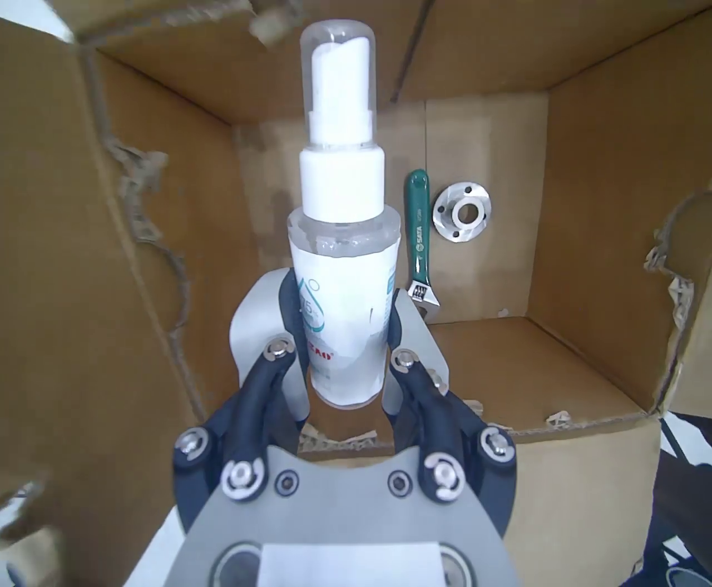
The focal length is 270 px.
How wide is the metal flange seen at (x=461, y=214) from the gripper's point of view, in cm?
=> Something like 5.7 centimeters.
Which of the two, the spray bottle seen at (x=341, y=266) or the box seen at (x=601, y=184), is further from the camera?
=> The farther one is the box.
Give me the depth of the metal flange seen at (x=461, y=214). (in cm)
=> It's 25.9 centimeters away.
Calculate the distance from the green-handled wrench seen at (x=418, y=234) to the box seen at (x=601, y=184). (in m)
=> roughly 0.144 meters
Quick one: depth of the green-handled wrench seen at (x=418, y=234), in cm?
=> Close to 26.7 centimeters.
